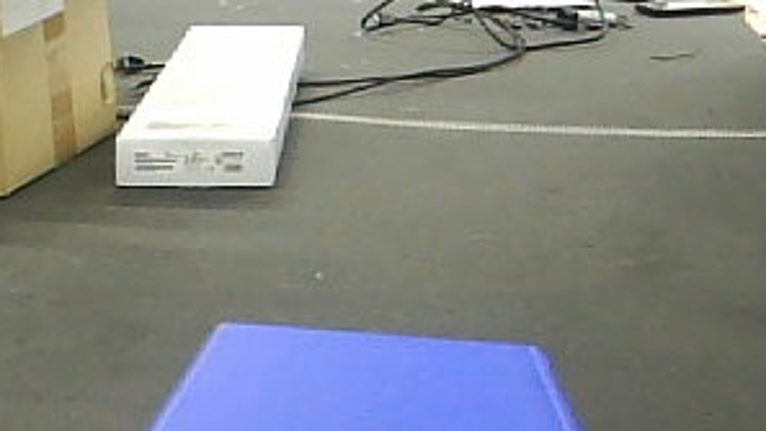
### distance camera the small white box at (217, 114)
119.4 cm

